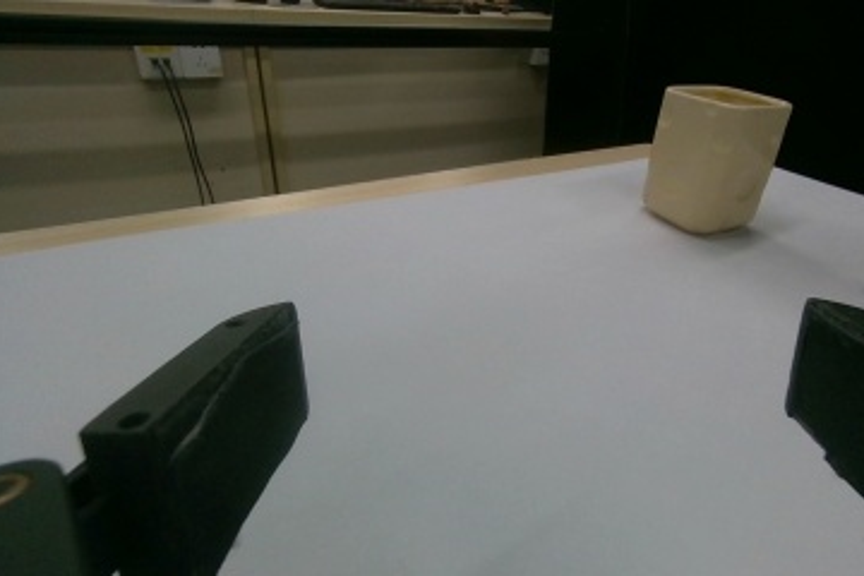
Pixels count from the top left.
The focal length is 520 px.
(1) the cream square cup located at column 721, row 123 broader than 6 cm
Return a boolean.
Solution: true
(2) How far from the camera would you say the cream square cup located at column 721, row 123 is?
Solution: 15.5 in
